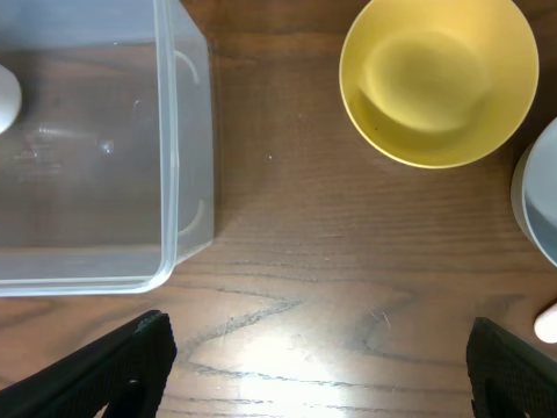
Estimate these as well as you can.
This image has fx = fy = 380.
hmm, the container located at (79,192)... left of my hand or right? left
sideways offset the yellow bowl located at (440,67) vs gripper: 8.9 cm right
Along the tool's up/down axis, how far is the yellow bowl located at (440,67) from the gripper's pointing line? 5.0 cm up
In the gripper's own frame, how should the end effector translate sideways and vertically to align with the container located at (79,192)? 18.7 cm left and 4.1 cm down
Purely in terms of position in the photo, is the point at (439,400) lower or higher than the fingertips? lower
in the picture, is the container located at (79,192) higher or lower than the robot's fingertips higher
